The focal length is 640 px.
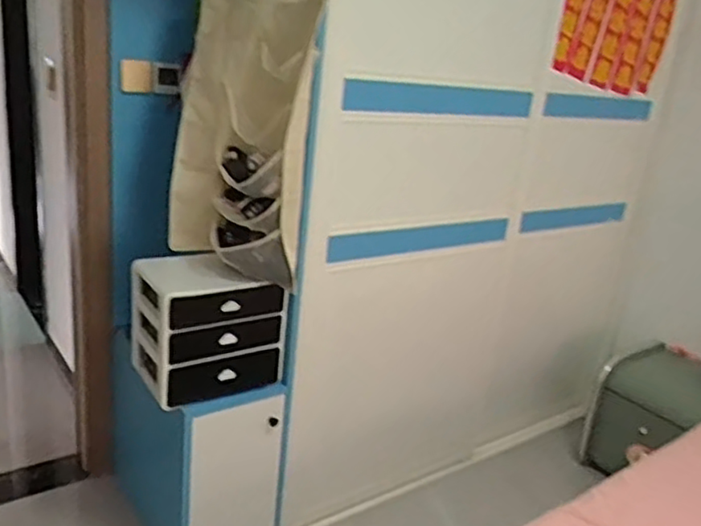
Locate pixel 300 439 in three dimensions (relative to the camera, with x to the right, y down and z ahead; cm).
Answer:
(-16.0, 56.1, 203.8)

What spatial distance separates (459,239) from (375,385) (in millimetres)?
564

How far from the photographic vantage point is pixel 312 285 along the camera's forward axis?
1.776 meters

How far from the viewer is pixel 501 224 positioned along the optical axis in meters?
2.090

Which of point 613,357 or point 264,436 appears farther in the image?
point 613,357

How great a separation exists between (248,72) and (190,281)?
54.2 centimetres

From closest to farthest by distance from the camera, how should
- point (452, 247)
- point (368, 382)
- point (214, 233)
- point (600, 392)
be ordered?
point (214, 233), point (452, 247), point (368, 382), point (600, 392)

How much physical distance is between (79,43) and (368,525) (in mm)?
1749

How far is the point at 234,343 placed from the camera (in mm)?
1685

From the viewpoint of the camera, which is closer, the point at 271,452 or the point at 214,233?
the point at 214,233

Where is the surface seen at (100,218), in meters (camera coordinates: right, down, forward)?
(-0.766, -0.136, 1.962)

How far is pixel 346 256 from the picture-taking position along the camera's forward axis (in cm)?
175.3

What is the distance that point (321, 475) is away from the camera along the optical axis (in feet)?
6.793

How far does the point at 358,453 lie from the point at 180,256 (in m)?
0.895

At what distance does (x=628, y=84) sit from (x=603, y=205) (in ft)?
1.426

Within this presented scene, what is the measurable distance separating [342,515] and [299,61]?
1427mm

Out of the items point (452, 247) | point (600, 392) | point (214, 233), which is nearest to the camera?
point (214, 233)

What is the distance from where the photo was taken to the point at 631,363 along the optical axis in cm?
242.6

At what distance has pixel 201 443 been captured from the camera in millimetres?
1765

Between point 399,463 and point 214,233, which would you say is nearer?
point 214,233

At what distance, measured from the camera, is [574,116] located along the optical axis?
2.039 m

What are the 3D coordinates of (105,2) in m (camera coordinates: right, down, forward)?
(-0.692, -0.736, 1.815)

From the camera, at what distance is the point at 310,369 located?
6.397 ft
